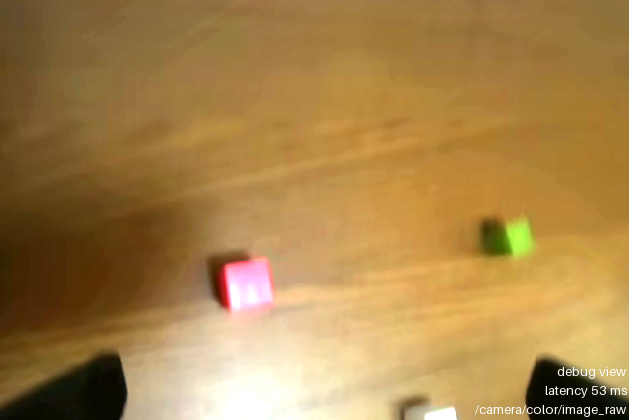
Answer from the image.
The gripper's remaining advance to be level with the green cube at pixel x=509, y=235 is 24.4 cm.
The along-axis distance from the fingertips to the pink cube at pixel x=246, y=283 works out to 13.4 cm.
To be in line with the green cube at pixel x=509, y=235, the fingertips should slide 14.1 cm to the right.
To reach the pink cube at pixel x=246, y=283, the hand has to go left.
